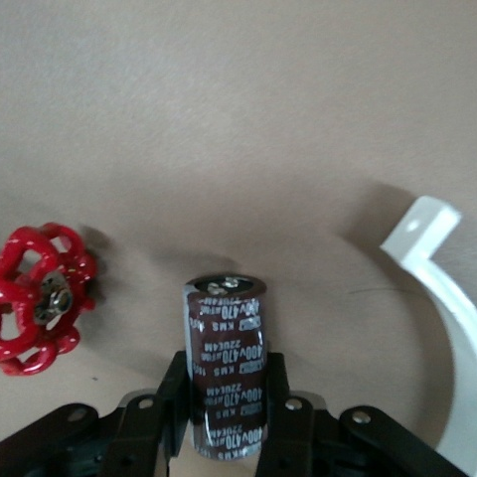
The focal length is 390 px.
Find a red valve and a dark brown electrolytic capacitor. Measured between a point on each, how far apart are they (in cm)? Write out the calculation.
Red valve: pixel (47, 293), depth ≈ 12.6 cm
Dark brown electrolytic capacitor: pixel (224, 315), depth ≈ 12.9 cm
Offset in the image plane ≈ 5.8 cm
Depth offset = 12.9 - 12.6 = 0.3 cm
Distance = √(offset in the image plane² + depth offset²) = √(5.8² + 0.3²) = 5.8 cm
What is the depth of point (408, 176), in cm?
14.9
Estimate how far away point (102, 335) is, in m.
0.161
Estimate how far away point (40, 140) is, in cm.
14.6
